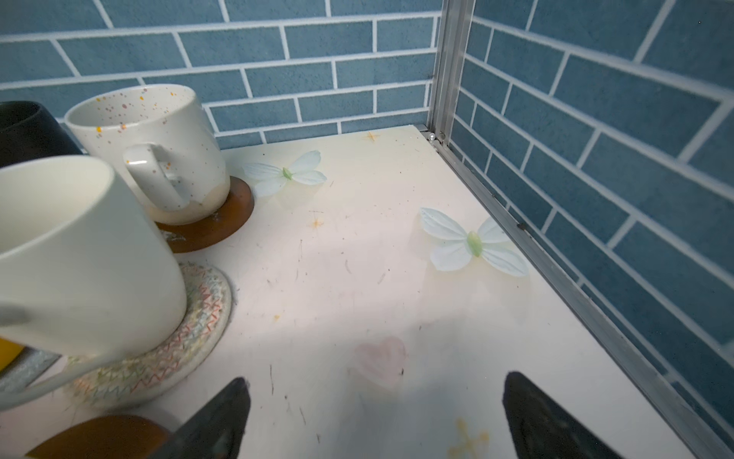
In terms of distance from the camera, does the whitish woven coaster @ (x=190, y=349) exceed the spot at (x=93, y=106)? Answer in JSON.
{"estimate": false}
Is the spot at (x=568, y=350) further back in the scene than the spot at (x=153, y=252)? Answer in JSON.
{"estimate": true}
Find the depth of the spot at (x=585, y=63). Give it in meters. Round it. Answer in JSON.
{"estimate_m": 0.23}
